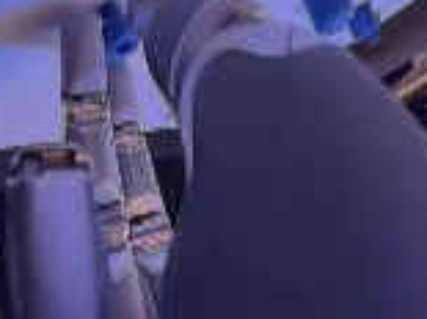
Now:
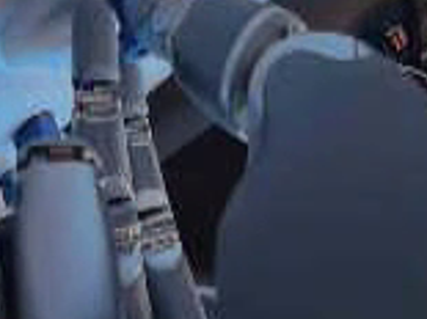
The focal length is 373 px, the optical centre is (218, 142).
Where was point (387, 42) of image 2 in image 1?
out of view
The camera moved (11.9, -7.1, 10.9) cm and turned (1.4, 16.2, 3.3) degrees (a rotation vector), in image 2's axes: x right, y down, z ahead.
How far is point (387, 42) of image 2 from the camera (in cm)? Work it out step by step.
Match in image 1: out of view, so can't triangulate
Estimated depth ≈ 63.4 cm
